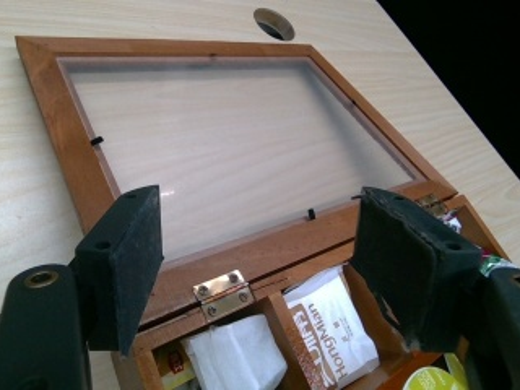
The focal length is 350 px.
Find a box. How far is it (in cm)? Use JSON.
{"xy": [234, 122], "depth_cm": 27.4}
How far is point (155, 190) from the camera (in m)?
0.099
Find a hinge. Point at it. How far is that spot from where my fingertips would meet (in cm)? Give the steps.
Where the fingertips would meet: at (262, 215), depth ≈ 11.2 cm
Hinge: at (225, 296), depth ≈ 14.8 cm
Forward = object depth - fingertip depth = 14.8 - 11.2 = 3.6 cm
Right of the fingertips ≈ -1.2 cm
Down from the fingertips ≈ 3.6 cm
Distance = √(forward² + right² + down²) = √(3.6² + (-1.2)² + 3.6²) = 5.2 cm
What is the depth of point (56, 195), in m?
0.191
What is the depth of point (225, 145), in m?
0.258
